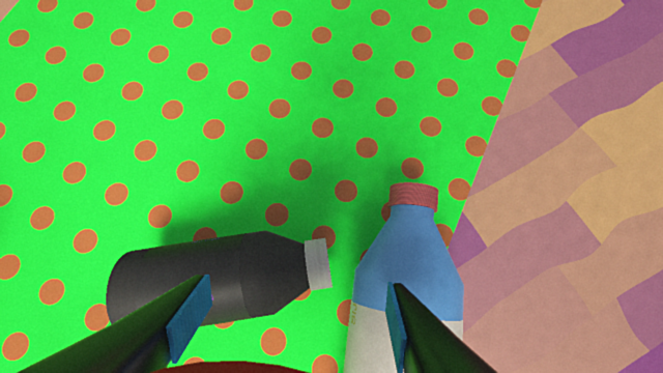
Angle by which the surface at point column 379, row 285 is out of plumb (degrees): 50
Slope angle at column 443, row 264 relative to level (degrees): 41
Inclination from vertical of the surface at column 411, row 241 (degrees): 61
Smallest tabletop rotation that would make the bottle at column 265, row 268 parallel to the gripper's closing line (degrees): 11
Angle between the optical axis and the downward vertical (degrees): 14
